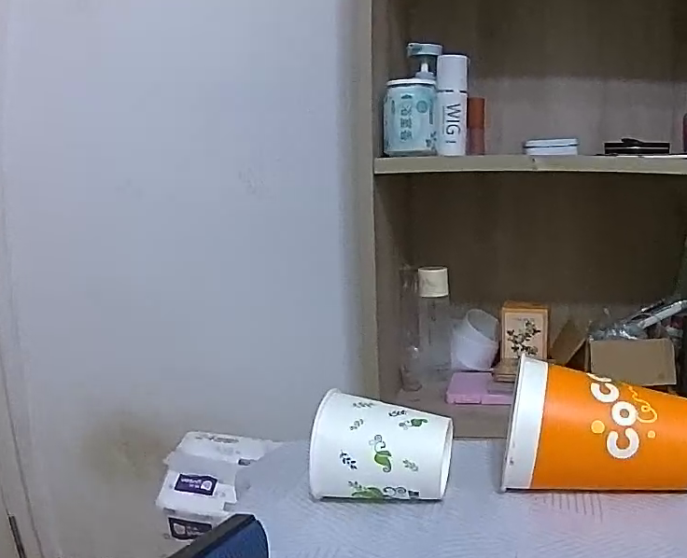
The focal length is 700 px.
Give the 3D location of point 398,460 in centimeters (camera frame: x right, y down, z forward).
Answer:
(3.1, 10.7, 40.2)

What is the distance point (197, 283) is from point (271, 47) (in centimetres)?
42.8

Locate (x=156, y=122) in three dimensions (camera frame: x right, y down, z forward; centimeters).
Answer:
(-34.4, -28.4, 121.1)

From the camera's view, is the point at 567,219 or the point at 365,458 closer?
the point at 365,458

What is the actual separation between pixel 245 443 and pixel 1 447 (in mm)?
610

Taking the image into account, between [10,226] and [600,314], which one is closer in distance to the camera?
[600,314]

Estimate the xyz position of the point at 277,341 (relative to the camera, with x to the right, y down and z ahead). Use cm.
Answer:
(-11.5, 10.7, 120.9)

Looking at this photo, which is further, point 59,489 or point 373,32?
point 59,489

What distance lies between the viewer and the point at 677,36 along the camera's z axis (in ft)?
2.981

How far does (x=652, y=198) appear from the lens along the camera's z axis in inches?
37.39

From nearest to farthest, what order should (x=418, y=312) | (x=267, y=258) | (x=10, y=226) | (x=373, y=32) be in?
(x=373, y=32)
(x=418, y=312)
(x=267, y=258)
(x=10, y=226)

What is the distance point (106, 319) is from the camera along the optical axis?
4.239ft

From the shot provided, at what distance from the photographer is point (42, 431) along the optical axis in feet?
4.489

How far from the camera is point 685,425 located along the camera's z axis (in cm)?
38.4

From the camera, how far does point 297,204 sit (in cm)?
116.5

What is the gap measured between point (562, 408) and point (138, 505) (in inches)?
45.98

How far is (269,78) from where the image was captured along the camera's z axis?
115.1cm

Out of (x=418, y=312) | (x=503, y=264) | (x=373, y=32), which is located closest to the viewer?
(x=373, y=32)

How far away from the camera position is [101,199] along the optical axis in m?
1.258

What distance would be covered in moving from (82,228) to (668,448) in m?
1.154

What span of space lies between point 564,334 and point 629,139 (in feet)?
1.006

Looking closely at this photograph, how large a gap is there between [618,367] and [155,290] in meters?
0.821

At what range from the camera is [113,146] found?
123.6cm
